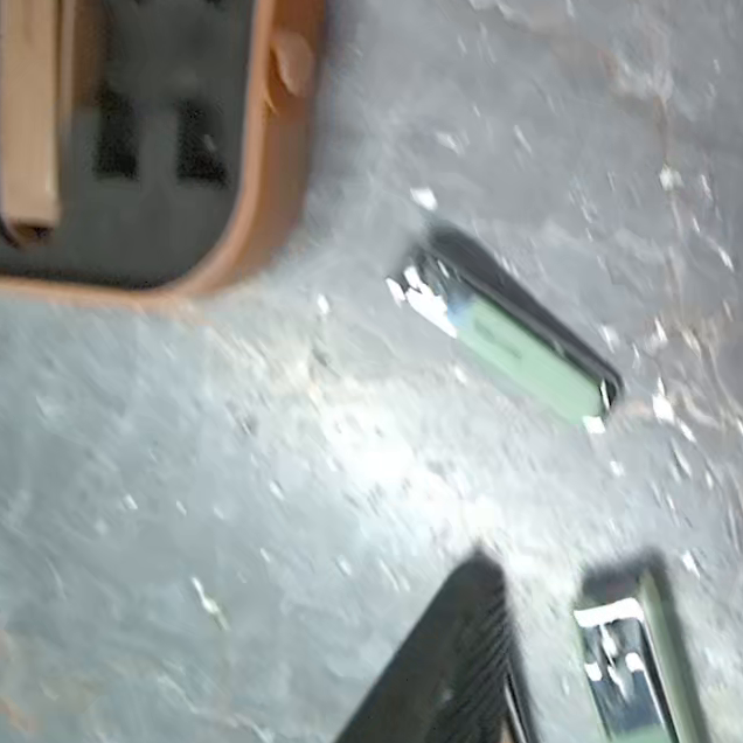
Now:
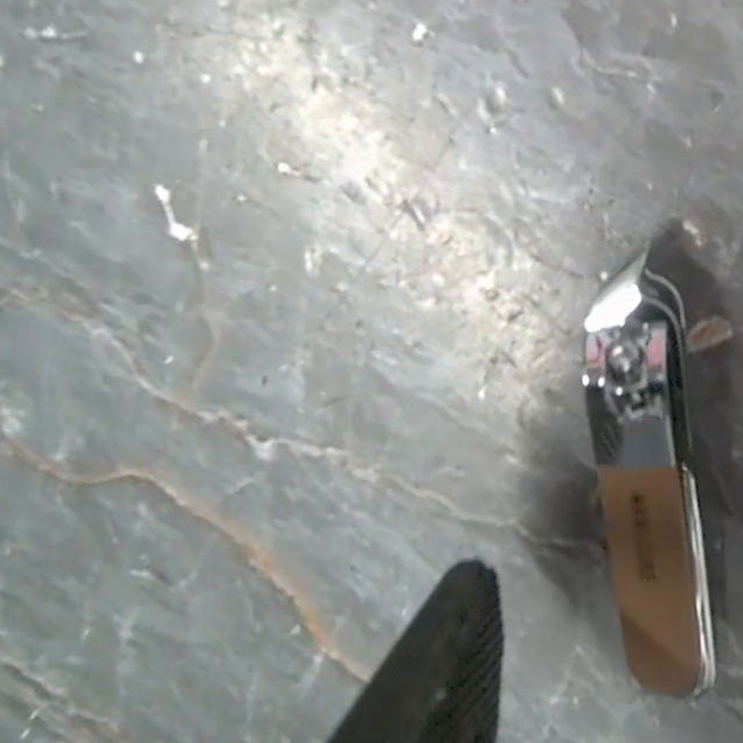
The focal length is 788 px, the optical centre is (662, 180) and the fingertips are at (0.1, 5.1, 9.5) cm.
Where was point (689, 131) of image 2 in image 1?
[481, 490]
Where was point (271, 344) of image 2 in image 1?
[266, 666]
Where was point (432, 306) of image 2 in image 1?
[355, 621]
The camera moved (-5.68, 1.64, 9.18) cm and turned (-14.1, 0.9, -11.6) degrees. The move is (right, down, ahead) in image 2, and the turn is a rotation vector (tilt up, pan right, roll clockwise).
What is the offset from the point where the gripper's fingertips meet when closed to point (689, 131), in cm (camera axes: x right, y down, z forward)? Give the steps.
Same point in image 1: (481, 490)
Lens distortion: small
With the camera's turn undone = (481, 490) rotated by (14.1, -0.9, 11.6) degrees = (442, 243)
Shift in x = 442 - 689 = -247 px
Pixels from centre = 442 - 662 = -220 px
Depth = (focal length * move right - pixels from centre * move ahead) / shift = (788 * (-5.68) - (-220) * 9.18) / (-247) = (-4475.84 - (-2019.6)) / (-247) = -2456.24 / (-247) = 9.9 cm
Right of the camera = (x - centre x) * depth / focal length = (689 - 662) * 9.9 / 788 = 0.3 cm
Down from the camera = (y - centre y) * depth / focal length = (131 - 180) * 9.9 / 788 = -0.6 cm
From the fingertips = (right, down, depth) - fingertips = (0.3, -0.6, 9.9) - (0.1, 5.1, 9.5) = (0.2, -5.7, 0.4) cm
If I closed now, would that point be between the fingertips? no
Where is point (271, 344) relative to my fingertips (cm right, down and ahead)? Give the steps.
Same point in image 1: (266, 666)
Lens distortion: small
With the camera's turn undone = (266, 666) rotated by (14.1, -0.9, 11.6) degrees = (226, 354)
Shift in x = 226 - 271 = -45 px
Pixels from centre = 226 - 662 = -436 px
Depth = (focal length * move right - pixels from centre * move ahead) / shift = (788 * (-5.68) - (-436) * 9.18) / (-45) = (-4475.84 - (-4002.48)) / (-45) = -473.36 / (-45) = 10.5 cm
Right of the camera = (x - centre x) * depth / focal length = (271 - 662) * 10.5 / 788 = -5.2 cm
Down from the camera = (y - centre y) * depth / focal length = (344 - 180) * 10.5 / 788 = 2.2 cm
From the fingertips = (right, down, depth) - fingertips = (-5.2, 2.2, 10.5) - (0.1, 5.1, 9.5) = (-5.3, -2.9, 1.0) cm
If I closed now, would that point be between the fingertips? no
